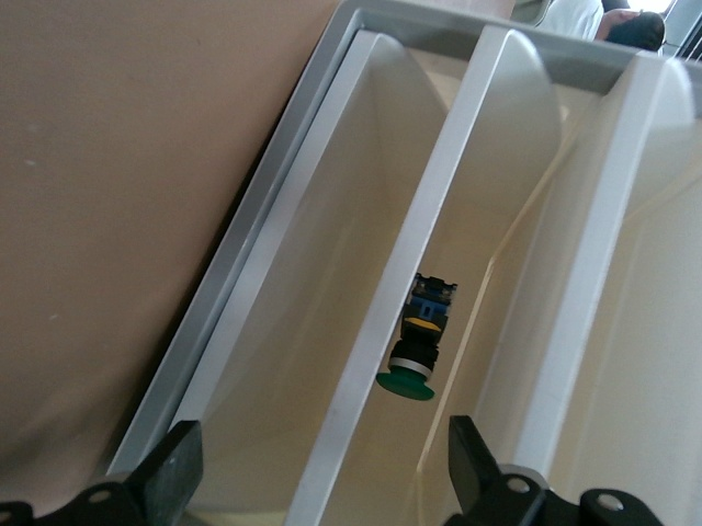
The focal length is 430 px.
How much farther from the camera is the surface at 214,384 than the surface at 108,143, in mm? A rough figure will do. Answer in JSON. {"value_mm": 66}
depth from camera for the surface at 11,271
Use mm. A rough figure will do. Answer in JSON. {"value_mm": 113}
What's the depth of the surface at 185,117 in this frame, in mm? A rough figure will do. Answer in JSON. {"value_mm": 153}
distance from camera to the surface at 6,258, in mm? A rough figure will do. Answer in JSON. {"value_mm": 110}
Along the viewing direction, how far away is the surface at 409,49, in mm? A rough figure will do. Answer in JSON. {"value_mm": 229}
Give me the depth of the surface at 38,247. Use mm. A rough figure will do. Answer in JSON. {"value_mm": 118}
